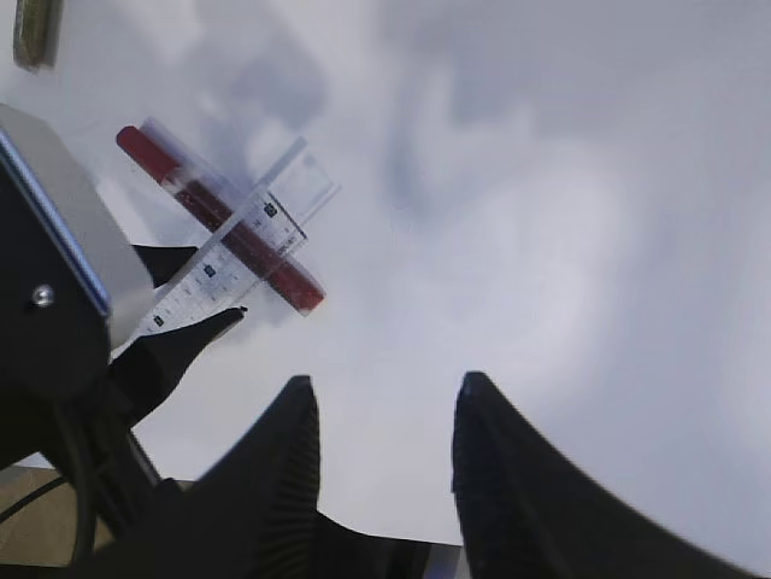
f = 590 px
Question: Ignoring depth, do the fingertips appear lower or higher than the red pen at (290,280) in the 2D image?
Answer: Lower

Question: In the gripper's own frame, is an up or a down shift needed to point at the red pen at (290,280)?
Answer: Down

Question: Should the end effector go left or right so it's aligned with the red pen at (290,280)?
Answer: Left

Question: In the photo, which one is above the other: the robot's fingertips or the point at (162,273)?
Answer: The point at (162,273)

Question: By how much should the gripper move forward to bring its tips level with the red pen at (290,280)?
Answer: 6.3 inches

